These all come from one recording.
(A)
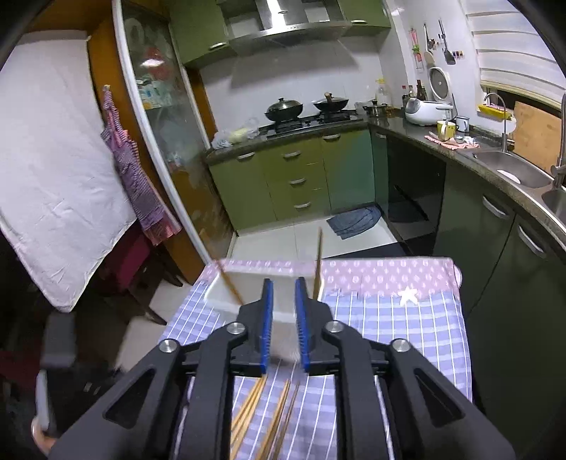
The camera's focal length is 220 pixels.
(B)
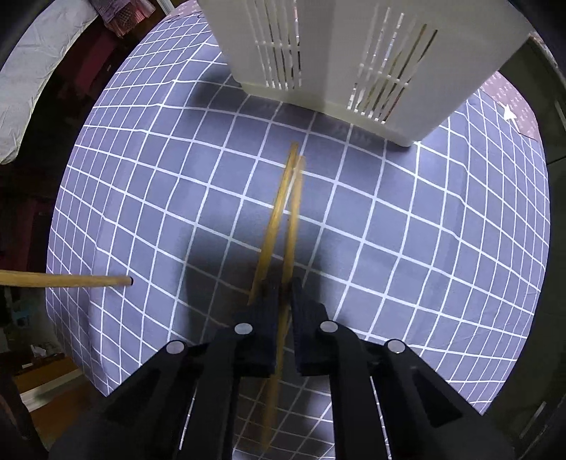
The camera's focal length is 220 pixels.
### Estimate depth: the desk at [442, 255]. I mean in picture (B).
12 cm

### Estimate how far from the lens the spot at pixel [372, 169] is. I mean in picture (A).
159 cm

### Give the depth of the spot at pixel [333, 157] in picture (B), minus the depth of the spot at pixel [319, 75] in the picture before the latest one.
-146 cm

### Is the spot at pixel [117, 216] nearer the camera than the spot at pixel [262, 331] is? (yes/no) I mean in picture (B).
no

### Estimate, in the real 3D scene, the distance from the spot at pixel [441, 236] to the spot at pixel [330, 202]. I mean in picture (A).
105 cm

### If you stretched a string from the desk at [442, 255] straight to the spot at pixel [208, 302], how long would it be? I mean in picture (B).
16 cm

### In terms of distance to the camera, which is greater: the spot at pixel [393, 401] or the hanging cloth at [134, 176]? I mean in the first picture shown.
the hanging cloth at [134, 176]

